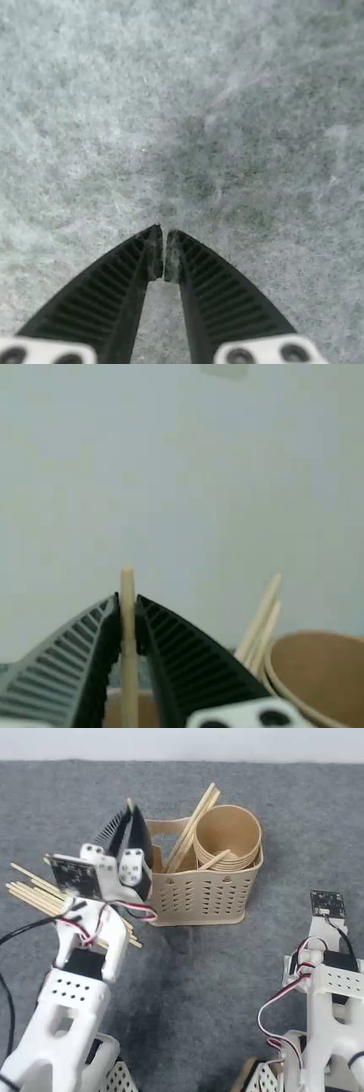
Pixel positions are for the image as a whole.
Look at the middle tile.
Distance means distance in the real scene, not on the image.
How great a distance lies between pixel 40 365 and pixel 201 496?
211 mm

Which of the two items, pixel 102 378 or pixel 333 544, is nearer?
pixel 102 378

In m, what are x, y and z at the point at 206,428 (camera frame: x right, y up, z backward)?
(0.025, 0.124, -0.409)

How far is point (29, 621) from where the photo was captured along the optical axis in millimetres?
443

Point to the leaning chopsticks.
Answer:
(261, 620)

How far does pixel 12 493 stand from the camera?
384mm

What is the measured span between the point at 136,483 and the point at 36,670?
0.34m

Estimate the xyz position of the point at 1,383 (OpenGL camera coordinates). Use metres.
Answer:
(-0.168, 0.152, -0.346)

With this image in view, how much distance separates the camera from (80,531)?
1.372 feet

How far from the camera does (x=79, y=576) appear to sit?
0.44m

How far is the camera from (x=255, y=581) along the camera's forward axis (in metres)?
0.50

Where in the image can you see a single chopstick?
(126,627)

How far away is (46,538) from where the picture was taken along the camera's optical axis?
0.41m

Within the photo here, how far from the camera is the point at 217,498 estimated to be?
44.3 centimetres

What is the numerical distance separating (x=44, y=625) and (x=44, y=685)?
0.40 metres

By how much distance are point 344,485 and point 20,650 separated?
436 millimetres

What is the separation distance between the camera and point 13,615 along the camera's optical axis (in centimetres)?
43.4
